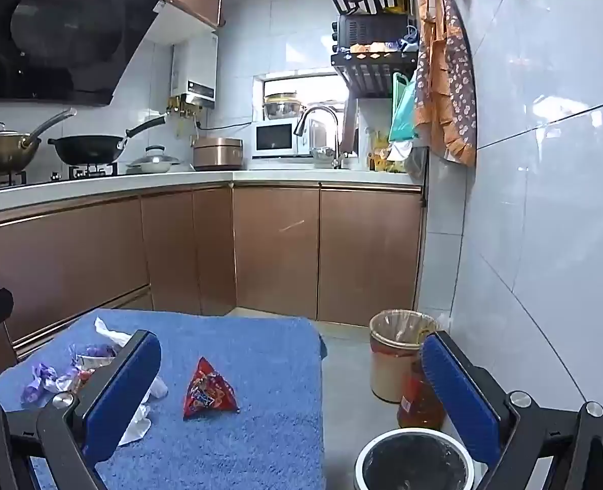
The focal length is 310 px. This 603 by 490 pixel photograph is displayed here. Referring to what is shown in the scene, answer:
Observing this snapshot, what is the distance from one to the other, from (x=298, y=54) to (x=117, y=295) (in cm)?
177.0

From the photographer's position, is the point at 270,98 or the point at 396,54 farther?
the point at 270,98

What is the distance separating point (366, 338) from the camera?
1426mm

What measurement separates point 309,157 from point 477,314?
1.39 m

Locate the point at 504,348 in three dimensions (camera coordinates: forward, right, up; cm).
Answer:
(47.7, 38.6, -19.5)

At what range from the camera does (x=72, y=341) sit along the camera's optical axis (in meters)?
0.52

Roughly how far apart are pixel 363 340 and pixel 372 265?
0.38 meters

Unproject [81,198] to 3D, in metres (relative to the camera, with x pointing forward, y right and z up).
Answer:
(0.710, -0.612, 0.129)

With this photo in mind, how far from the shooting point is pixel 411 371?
84.9 cm

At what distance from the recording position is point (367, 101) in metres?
1.68

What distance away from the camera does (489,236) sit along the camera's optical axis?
676 millimetres

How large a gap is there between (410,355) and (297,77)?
1.78 m

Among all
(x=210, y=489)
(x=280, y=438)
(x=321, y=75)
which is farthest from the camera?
(x=321, y=75)

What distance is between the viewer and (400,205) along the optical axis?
4.097 feet

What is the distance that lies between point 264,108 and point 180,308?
55.59 inches

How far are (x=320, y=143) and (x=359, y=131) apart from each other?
0.803ft

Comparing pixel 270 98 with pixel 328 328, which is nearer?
pixel 328 328

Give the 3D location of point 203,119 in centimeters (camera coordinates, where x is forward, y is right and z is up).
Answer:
(200.0, -68.2, 88.5)

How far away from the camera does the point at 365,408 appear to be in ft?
3.21

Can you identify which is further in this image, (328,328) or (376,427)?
(328,328)

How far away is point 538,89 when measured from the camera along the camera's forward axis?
13.37 inches

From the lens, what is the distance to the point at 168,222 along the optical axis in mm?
1087

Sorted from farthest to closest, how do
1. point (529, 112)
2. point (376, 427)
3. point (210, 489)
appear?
1. point (376, 427)
2. point (529, 112)
3. point (210, 489)
